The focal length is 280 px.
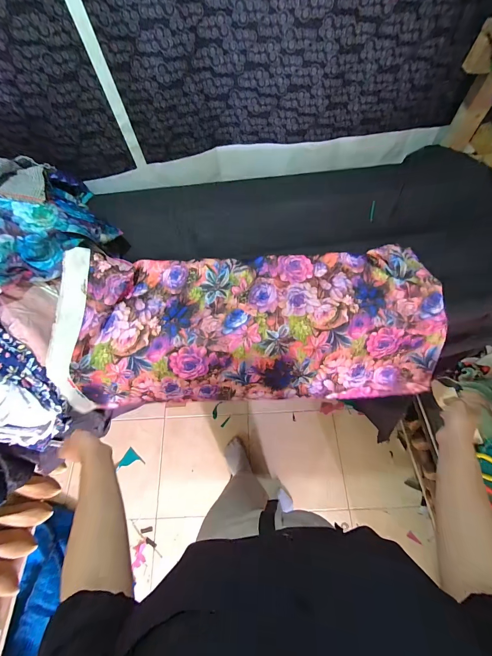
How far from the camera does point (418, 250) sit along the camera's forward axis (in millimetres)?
644

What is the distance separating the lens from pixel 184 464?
126.5cm

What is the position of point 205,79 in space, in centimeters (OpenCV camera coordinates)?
(-10.1, -62.0, 68.5)

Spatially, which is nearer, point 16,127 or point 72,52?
point 72,52

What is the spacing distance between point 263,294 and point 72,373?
1.278 ft

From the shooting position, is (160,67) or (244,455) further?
(244,455)

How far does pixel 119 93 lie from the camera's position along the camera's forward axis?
2.199ft

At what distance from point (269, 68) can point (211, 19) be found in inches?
6.16

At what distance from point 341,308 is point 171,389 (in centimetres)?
37.0

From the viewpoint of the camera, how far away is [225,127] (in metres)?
0.79

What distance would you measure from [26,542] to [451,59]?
1.92 m

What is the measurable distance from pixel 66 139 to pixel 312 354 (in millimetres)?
823

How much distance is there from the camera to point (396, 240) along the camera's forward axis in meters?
0.68

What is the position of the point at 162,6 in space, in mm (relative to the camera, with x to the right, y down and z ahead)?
(-170, -654, 559)

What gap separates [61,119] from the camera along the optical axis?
0.68m

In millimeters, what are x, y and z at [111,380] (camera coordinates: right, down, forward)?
(-260, 102, 533)

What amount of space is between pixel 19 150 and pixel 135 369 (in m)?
0.76

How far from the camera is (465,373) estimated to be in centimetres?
72.3

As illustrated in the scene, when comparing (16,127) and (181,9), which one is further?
(16,127)

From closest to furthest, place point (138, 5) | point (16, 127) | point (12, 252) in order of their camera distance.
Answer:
point (12, 252) < point (138, 5) < point (16, 127)

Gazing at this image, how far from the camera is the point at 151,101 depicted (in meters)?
0.69

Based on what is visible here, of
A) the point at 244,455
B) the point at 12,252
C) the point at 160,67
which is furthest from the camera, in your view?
the point at 244,455

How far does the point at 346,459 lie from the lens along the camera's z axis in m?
1.23
